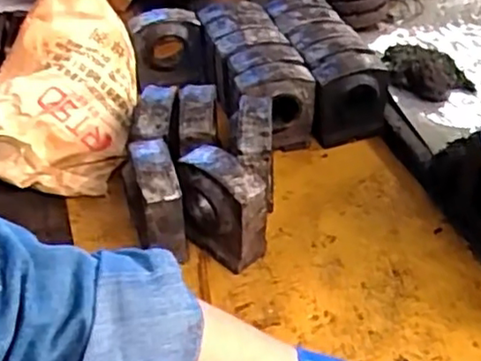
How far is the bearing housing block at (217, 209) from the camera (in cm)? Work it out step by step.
Edges: (216, 146), (236, 273)
True span ≈ 23.4 cm
Span in pixels = √((236 - 216)² + (273 - 146)²) = 129 px
Focal length ≈ 630 px
Depth = focal length · true span / span in pixels = 630 · 23.4 / 129 = 114.3 cm
